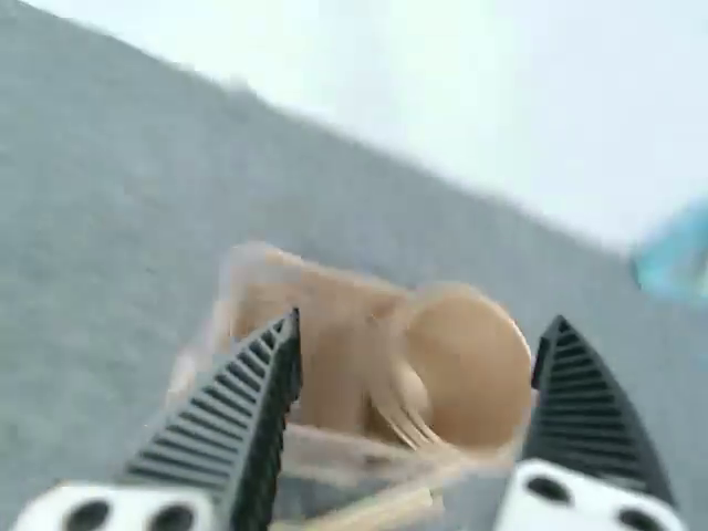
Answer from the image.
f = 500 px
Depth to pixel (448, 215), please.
0.503 m
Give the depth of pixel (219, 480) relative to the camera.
0.080 m
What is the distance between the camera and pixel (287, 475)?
0.320 m
